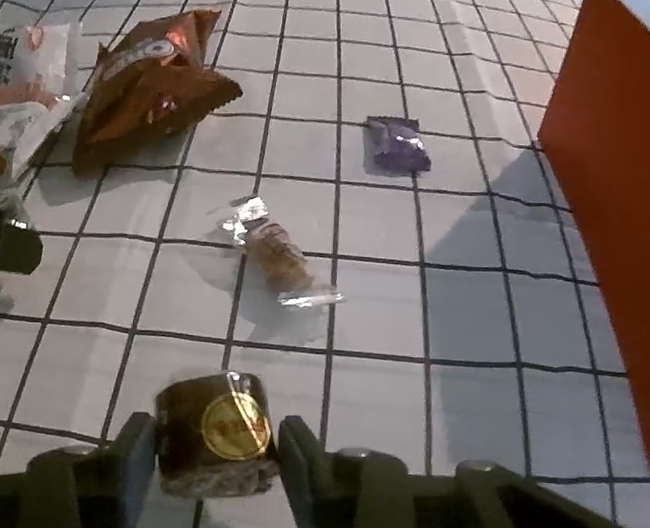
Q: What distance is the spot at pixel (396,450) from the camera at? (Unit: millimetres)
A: 191 mm.
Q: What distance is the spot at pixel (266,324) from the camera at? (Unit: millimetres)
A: 218 mm.
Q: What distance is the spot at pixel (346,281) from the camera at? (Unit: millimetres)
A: 235 mm.
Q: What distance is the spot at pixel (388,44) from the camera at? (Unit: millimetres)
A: 365 mm.
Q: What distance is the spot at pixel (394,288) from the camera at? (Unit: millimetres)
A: 235 mm.
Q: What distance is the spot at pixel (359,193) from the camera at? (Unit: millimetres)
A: 269 mm.
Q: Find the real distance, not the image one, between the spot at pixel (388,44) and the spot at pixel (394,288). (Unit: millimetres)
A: 205 mm.
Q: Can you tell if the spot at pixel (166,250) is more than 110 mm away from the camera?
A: Yes.
